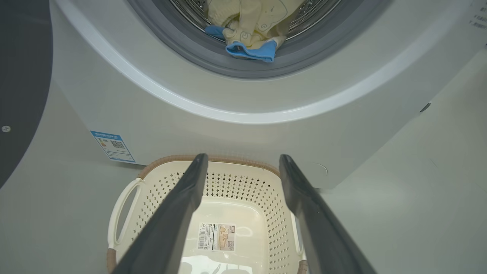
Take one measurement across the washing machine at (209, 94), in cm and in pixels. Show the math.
Actual size: about 57.6 cm
Opposite edges: (65, 94), (435, 94)
Size in pixels = 435 - 65 = 370 px
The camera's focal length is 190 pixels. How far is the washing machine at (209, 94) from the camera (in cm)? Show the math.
Depth = focal length * actual size / size in pixels = 190 * 57.6 / 370 = 29.6 cm
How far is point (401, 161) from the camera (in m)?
0.618
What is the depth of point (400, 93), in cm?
25.9
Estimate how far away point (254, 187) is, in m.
0.418
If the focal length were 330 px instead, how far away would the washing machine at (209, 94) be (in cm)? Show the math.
Depth = focal length * actual size / size in pixels = 330 * 57.6 / 370 = 51.4 cm
